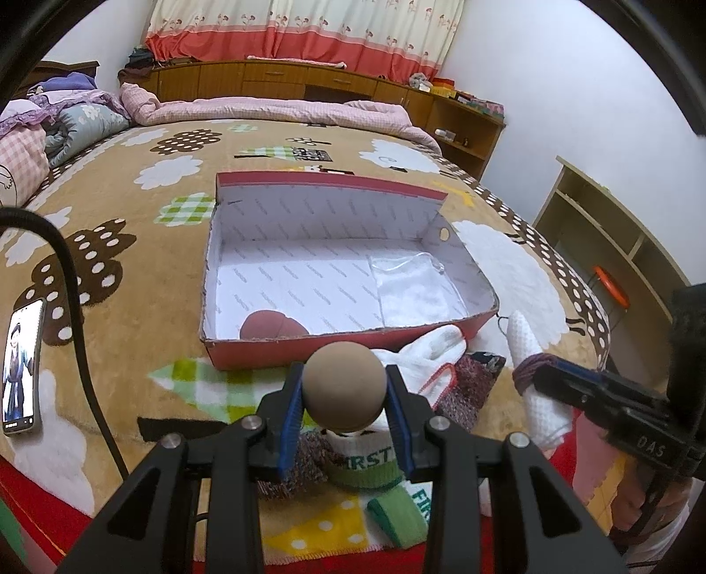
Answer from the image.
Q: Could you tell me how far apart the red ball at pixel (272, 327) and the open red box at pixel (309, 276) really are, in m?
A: 0.101 m
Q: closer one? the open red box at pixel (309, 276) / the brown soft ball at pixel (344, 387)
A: the brown soft ball
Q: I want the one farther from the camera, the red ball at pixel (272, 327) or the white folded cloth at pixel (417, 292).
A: the white folded cloth
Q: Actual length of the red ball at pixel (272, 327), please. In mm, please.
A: 46 mm
